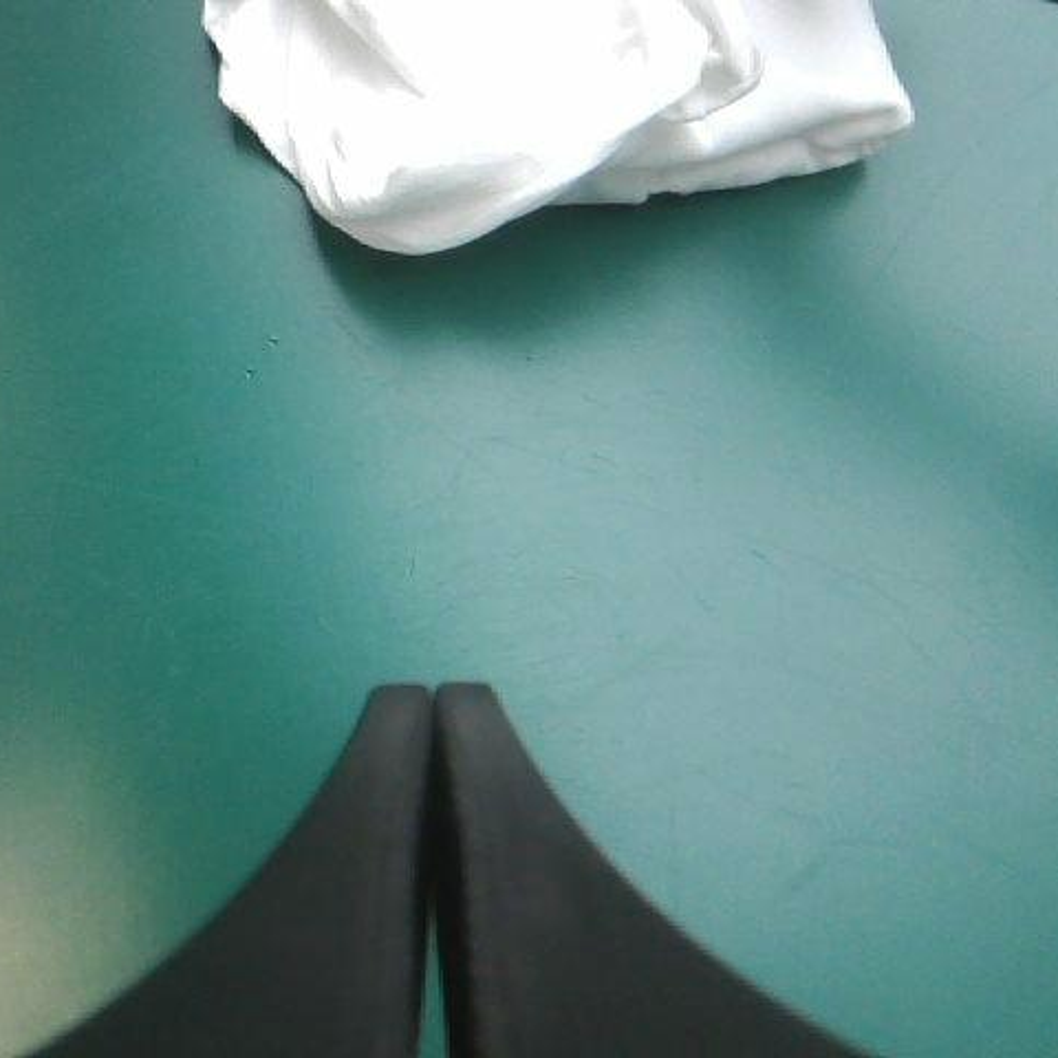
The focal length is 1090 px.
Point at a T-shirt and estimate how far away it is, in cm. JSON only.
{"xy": [549, 98], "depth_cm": 37.2}
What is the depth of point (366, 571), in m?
0.354
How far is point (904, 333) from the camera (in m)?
0.370
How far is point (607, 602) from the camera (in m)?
0.350
